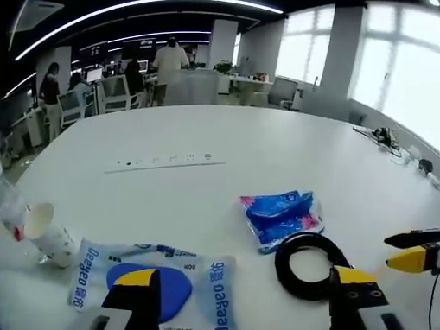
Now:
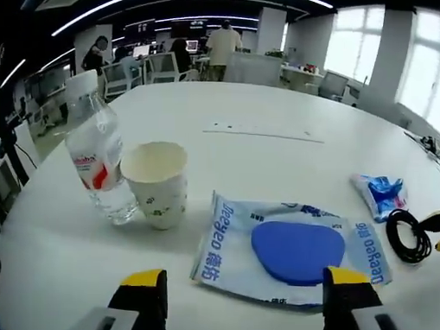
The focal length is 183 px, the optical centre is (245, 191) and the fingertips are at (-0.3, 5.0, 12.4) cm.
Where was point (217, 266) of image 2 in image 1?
[83, 298]
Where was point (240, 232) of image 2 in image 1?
[100, 272]
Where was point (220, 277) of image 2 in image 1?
[84, 306]
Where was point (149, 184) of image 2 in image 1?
[34, 240]
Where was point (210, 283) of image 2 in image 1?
[79, 310]
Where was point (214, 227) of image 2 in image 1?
[80, 268]
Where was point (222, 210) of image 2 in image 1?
[87, 253]
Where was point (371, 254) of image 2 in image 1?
[219, 301]
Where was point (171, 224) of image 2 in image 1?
[67, 263]
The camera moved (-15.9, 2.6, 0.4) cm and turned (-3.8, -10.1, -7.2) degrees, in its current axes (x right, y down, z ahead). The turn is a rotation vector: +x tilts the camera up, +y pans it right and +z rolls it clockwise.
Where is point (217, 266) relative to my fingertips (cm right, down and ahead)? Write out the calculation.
In image 1: (83, 298)
Lens distortion: too large to triangulate
Estimated depth ≈ 16.0 cm
Right of the camera ≈ -2.7 cm
Down from the camera ≈ 7.1 cm
Offset = (right, down, depth) - fingertips = (-2.7, 7.1, 16.0) - (-0.3, 5.0, 12.4) = (-2.4, 2.1, 3.6) cm
Is that point where the fingertips would close? no
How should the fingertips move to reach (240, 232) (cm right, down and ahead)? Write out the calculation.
In image 1: (100, 272)
Lens distortion: too large to triangulate
Estimated depth ≈ 19.3 cm
Right of the camera ≈ -0.5 cm
Down from the camera ≈ 4.5 cm
Offset = (right, down, depth) - fingertips = (-0.5, 4.5, 19.3) - (-0.3, 5.0, 12.4) = (-0.2, -0.5, 6.9) cm
Is that point where the fingertips would close? no
